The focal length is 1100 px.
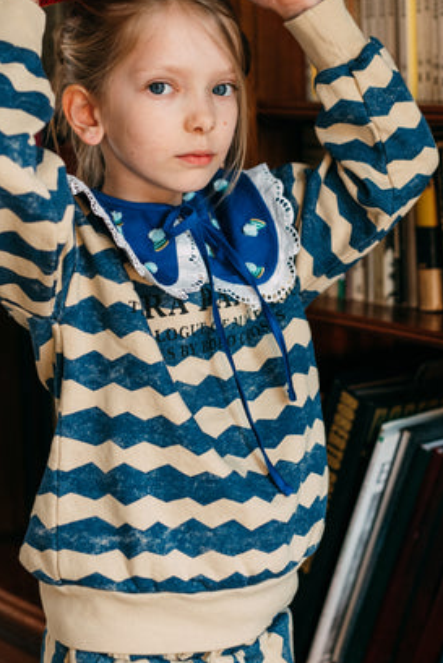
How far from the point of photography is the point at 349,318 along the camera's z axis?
4.79 ft

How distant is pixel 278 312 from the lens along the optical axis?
1.18 m

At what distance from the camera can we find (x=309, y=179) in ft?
4.07

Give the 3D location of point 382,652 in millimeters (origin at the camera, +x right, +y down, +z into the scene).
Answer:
(218, 435, 1522)

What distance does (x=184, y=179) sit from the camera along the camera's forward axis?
1.09m

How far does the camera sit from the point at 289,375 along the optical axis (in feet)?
3.73

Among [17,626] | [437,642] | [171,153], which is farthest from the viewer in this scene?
[17,626]

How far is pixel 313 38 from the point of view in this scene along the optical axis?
1.16 meters

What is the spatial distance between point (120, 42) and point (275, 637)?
0.64m

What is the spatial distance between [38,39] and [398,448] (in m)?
0.75

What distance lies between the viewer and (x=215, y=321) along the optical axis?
3.66 feet

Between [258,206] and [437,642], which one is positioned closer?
[258,206]

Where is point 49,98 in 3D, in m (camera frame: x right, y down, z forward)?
(-0.16, -0.22, 1.00)

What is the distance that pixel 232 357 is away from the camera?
3.70 ft

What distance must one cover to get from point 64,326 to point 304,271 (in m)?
0.30

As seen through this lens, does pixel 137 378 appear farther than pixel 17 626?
No

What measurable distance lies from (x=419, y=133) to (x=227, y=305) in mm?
283

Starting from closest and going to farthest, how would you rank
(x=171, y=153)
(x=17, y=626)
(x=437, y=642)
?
(x=171, y=153) → (x=437, y=642) → (x=17, y=626)

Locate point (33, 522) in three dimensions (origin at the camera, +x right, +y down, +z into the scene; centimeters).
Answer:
(-19, 19, 113)

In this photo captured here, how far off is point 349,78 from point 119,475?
478mm

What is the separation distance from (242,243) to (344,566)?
1.81 ft

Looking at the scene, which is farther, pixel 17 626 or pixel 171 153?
pixel 17 626

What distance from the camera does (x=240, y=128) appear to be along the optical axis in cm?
125
